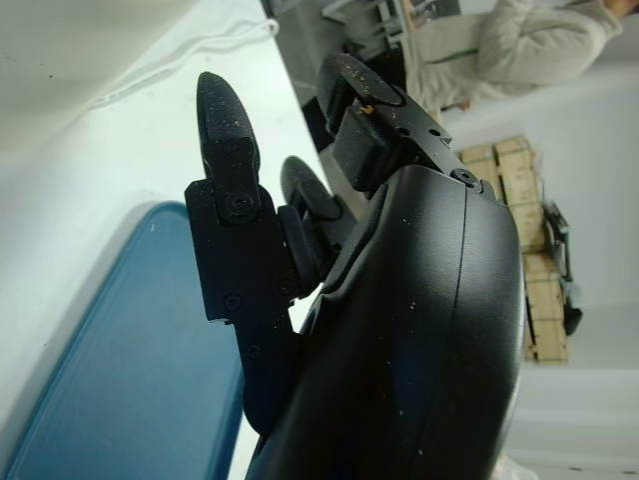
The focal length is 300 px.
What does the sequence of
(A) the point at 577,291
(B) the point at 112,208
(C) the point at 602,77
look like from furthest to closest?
(A) the point at 577,291 → (C) the point at 602,77 → (B) the point at 112,208

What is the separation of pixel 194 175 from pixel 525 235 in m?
3.839

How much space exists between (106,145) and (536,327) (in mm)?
4377

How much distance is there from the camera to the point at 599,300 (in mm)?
3221

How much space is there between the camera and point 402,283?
6.4 cm

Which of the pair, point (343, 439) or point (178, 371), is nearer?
point (343, 439)

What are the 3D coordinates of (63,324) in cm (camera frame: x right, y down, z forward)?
(-15.5, 5.7, 18.7)

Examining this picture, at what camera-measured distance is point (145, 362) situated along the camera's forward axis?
0.223 metres

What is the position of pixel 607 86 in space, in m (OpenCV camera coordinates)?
(2.827, -1.399, 2.727)

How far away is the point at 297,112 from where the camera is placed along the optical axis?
20.65 inches

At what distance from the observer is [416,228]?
0.231 feet

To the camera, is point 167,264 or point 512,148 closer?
point 167,264

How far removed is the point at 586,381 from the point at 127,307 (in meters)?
4.642

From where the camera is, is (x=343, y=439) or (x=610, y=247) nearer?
(x=343, y=439)

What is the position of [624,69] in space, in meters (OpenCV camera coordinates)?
(2.926, -1.528, 2.631)

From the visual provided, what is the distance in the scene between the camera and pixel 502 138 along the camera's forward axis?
3246 millimetres

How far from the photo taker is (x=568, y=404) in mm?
3211

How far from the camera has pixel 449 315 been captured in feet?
0.206

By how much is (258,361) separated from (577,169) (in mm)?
4092

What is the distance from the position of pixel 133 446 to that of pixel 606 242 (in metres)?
4.310

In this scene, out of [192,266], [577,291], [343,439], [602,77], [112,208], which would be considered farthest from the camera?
[577,291]

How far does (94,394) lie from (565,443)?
4.601 meters

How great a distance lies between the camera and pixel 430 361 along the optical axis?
0.059 metres
